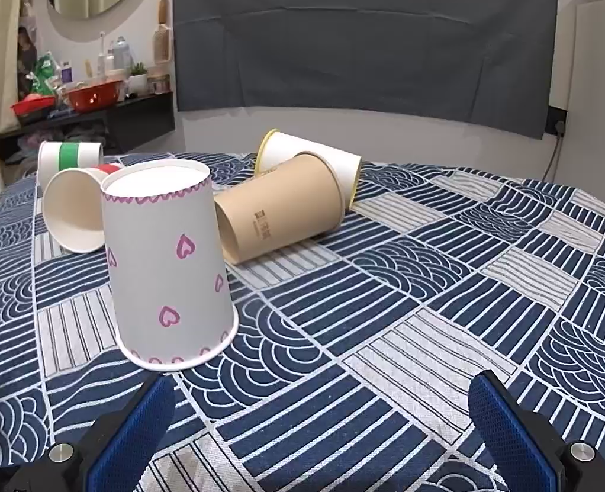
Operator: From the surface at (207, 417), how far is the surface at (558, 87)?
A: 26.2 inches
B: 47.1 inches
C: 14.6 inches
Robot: B
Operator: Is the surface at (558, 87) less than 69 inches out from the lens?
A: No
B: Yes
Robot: B
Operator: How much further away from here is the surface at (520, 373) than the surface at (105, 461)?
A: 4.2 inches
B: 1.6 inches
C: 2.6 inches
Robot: A
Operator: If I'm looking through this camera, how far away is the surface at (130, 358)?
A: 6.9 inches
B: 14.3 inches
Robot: A
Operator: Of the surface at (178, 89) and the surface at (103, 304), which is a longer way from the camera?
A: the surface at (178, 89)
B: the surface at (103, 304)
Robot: A
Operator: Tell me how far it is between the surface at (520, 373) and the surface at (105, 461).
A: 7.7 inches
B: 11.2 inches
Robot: A
